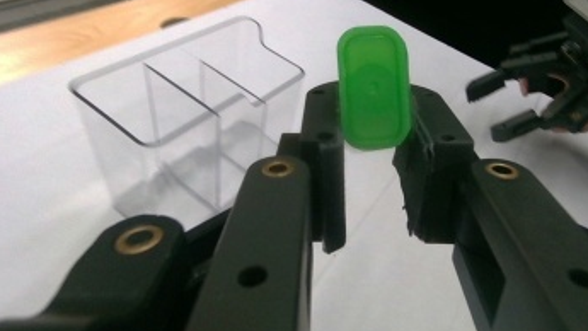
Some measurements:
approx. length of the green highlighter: 1 inch
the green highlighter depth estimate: 4 inches
